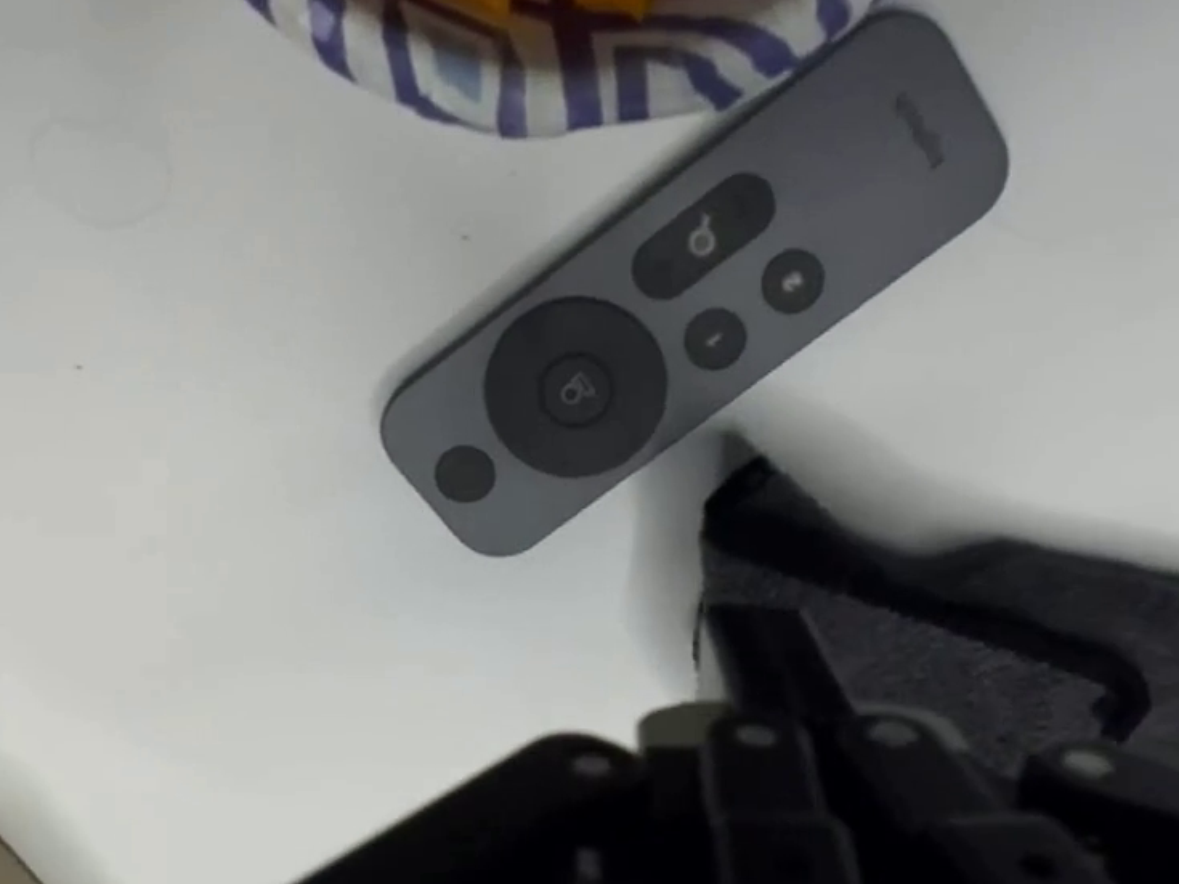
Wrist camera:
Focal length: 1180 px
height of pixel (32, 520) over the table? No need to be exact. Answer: 0 centimetres
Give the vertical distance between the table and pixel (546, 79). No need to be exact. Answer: 3 centimetres
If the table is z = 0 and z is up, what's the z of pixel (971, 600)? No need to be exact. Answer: 2 centimetres
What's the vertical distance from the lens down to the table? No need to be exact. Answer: 25 centimetres
